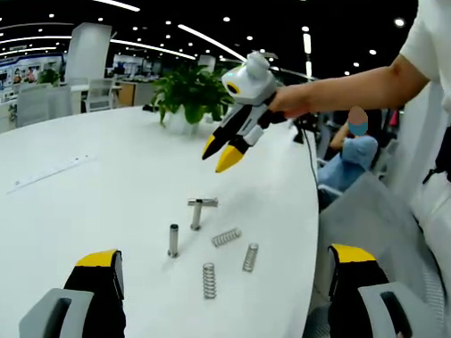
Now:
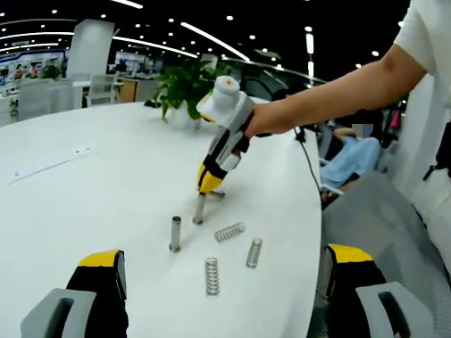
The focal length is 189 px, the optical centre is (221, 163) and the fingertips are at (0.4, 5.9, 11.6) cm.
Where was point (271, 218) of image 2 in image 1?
[268, 222]
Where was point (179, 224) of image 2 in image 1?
[176, 231]
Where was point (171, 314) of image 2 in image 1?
[169, 317]
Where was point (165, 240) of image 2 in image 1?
[163, 246]
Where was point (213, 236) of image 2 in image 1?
[211, 242]
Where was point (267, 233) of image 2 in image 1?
[264, 237]
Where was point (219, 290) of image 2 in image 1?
[216, 294]
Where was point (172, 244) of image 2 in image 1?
[171, 250]
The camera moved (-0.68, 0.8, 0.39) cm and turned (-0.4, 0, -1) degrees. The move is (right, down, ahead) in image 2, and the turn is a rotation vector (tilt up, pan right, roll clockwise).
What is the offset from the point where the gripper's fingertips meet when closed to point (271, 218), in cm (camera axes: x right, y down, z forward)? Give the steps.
In image 1: (268, 222)
Lens distortion: small
With the camera's turn undone = (268, 222) rotated by (0.4, 0, 1) degrees = (267, 221)
Disparity in x = 267 − 271 = -4 px, too small to triangulate
Depth by eye ≈ 35.4 cm
Right of the camera ≈ 9.7 cm
Down from the camera ≈ 11.1 cm
Offset = (right, down, depth) − fingertips = (9.7, 11.1, 35.4) − (0.4, 5.9, 11.6) = (9.3, 5.2, 23.8) cm
Is that point where the fingertips would close? no
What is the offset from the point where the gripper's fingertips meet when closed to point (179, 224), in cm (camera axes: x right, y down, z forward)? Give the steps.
In image 1: (176, 231)
Lens distortion: small
With the camera's turn undone = (176, 231) rotated by (0.4, 0, 1) degrees = (175, 229)
Disparity in y = 229 − 224 = 5 px, too small to triangulate
Depth by eye ≈ 22.0 cm
Right of the camera ≈ -5.2 cm
Down from the camera ≈ 7.5 cm
Offset = (right, down, depth) − fingertips = (-5.2, 7.5, 22.0) − (0.4, 5.9, 11.6) = (-5.6, 1.6, 10.4) cm
Is that point where the fingertips would close? no
